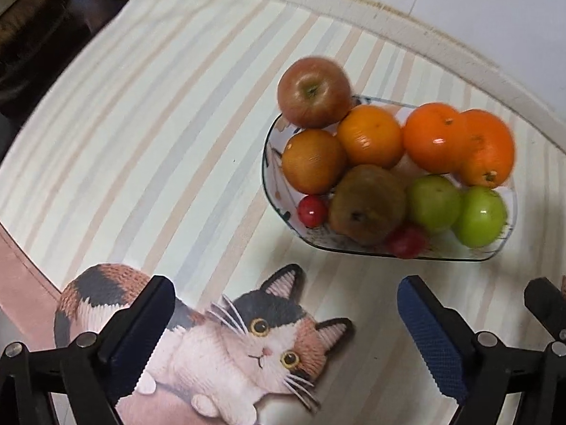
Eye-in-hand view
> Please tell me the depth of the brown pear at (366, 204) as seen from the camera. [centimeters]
I'd estimate 20.0 cm.
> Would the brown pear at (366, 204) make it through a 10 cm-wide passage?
yes
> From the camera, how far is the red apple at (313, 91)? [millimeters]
Estimated at 212 mm.
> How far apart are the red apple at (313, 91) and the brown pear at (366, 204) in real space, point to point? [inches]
~3.6 in
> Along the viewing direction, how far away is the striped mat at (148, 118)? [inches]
Estimated at 11.7 in.
